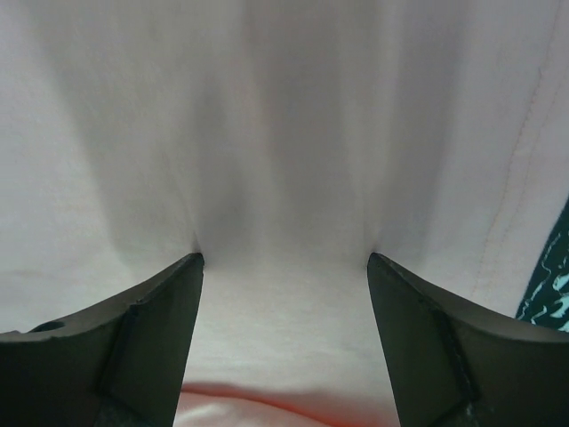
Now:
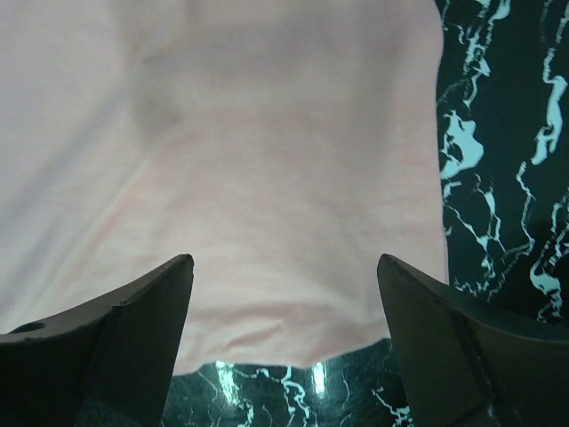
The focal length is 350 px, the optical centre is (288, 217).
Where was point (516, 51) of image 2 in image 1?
out of view
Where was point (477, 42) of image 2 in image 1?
out of view
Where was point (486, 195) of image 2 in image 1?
out of view
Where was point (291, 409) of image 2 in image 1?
out of view
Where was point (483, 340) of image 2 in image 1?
on the gripper
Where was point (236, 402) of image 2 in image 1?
out of view
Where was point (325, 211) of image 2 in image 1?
hidden
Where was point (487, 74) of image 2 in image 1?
out of view
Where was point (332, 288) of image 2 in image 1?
hidden
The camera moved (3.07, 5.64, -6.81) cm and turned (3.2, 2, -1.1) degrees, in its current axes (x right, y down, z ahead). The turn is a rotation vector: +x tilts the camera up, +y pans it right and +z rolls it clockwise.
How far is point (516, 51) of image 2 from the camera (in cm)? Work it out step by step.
In image 1: out of view, so can't triangulate
Depth: about 19.0 cm
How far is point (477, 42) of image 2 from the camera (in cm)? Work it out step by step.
In image 1: out of view, so can't triangulate
Depth: about 18.8 cm
